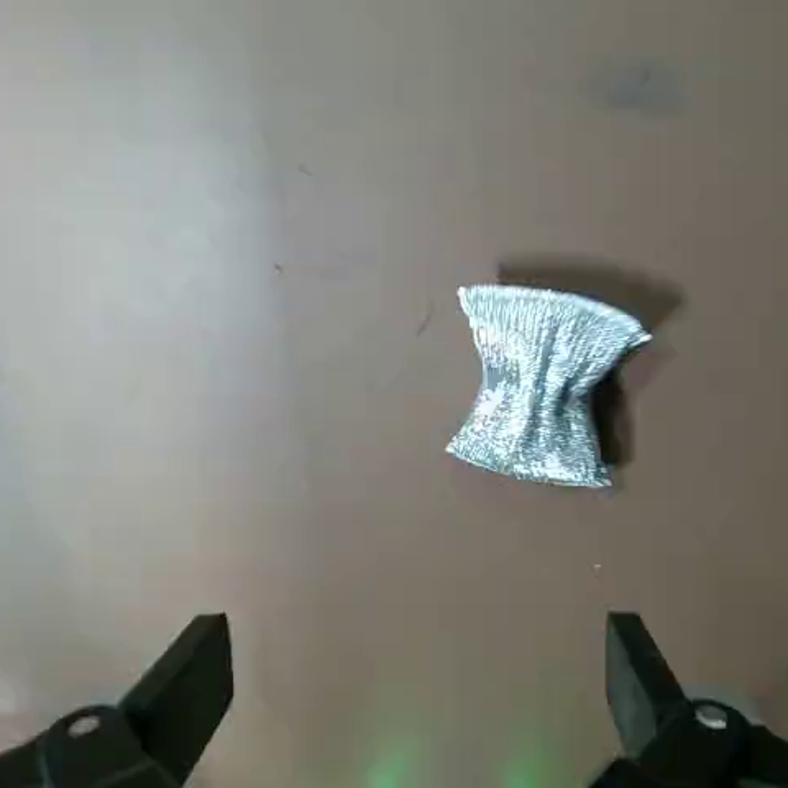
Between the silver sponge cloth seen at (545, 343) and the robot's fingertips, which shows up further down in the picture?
the robot's fingertips
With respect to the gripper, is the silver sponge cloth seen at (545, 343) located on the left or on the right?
right
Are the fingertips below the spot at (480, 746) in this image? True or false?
false
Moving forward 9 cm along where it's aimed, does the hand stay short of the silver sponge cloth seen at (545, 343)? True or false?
true
